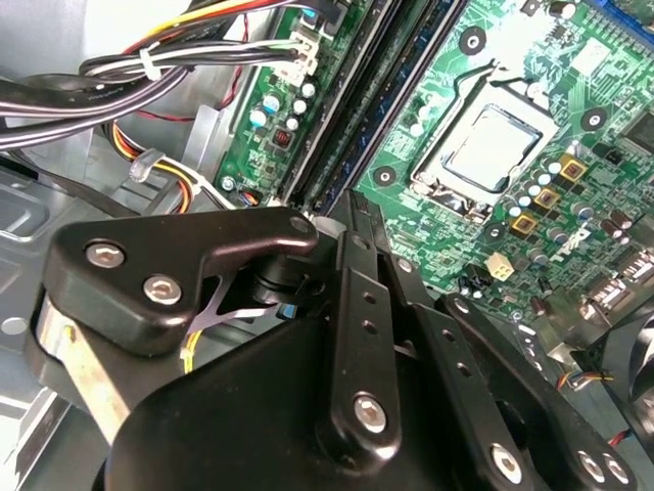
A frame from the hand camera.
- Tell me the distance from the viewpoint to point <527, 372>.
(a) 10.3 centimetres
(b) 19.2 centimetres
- a
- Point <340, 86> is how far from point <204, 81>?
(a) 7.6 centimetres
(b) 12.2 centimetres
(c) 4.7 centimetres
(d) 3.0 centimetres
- a
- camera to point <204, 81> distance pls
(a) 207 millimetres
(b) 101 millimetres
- a
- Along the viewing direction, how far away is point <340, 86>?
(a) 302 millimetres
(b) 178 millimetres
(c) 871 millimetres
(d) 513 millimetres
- b
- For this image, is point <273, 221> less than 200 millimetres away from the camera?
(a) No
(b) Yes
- b
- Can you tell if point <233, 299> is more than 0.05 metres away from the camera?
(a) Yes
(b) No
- a
